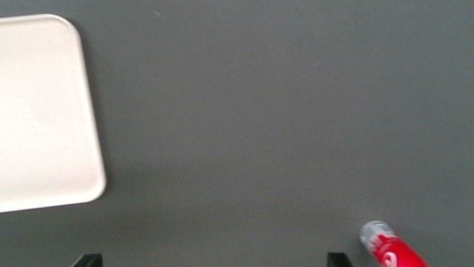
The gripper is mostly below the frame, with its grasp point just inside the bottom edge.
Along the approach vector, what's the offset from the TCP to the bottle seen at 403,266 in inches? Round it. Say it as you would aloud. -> thirteen inches
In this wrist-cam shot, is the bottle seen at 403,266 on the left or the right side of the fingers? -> right
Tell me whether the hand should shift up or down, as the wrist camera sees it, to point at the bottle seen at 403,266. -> down
